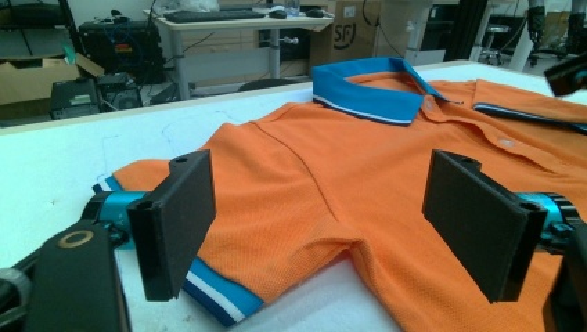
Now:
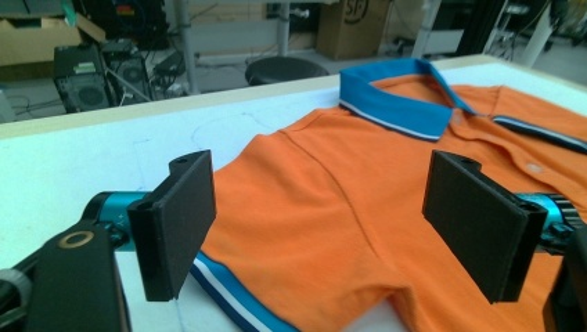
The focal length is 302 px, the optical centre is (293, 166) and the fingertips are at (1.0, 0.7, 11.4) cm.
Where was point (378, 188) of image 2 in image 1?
[346, 166]
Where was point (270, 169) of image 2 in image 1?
[235, 153]
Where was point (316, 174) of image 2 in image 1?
[283, 156]
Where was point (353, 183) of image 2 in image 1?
[320, 162]
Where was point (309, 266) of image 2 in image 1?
[265, 232]
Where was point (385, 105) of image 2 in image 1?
[357, 96]
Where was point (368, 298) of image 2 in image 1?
[320, 252]
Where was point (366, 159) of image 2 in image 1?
[336, 143]
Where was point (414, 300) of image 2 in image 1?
[370, 254]
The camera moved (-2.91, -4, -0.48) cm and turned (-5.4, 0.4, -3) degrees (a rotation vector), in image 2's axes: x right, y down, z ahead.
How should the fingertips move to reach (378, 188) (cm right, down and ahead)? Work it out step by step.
Same point in image 1: (346, 166)
Lens distortion: small
Corrected for the turn = (346, 166) rotated by (5.4, -0.4, 3) degrees = (345, 140)
Shift in y = 140 - 188 = -48 px
Pixels from centre = 140 - 166 = -26 px
Depth = (focal length × move down - pixels from centre × move ahead) / shift = (302 × (-4) - (-26) × (-0.48)) / (-48) = (-1208 - 12.48) / (-48) = -1220.48 / (-48) = 25.4 cm
Right of the camera = (x - centre x) × depth / focal length = (378 - 293) × 25.4 / 302 = 7.1 cm
Down from the camera = (y - centre y) × depth / focal length = (188 - 166) × 25.4 / 302 = 1.9 cm
From the fingertips = (right, down, depth) - fingertips = (7.1, 1.9, 25.4) - (1.0, 0.7, 11.4) = (6.1, 1.2, 14.0) cm
Between the fingers? no
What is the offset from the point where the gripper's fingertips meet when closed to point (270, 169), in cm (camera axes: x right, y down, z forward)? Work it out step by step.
Same point in image 1: (235, 153)
Lens distortion: small
Corrected for the turn = (235, 153) rotated by (5.4, -0.4, 3) degrees = (234, 121)
Shift in y = 121 - 169 = -48 px
Pixels from centre = 121 - 166 = -45 px
Depth = (focal length × move down - pixels from centre × move ahead) / shift = (302 × (-4) - (-45) × (-0.48)) / (-48) = (-1208 - 21.6) / (-48) = -1229.6 / (-48) = 25.6 cm
Right of the camera = (x - centre x) × depth / focal length = (270 - 293) × 25.6 / 302 = -1.9 cm
Down from the camera = (y - centre y) × depth / focal length = (169 - 166) × 25.6 / 302 = 0.3 cm
From the fingertips = (right, down, depth) - fingertips = (-1.9, 0.3, 25.6) - (1.0, 0.7, 11.4) = (-2.9, -0.4, 14.2) cm
Between the fingers? no
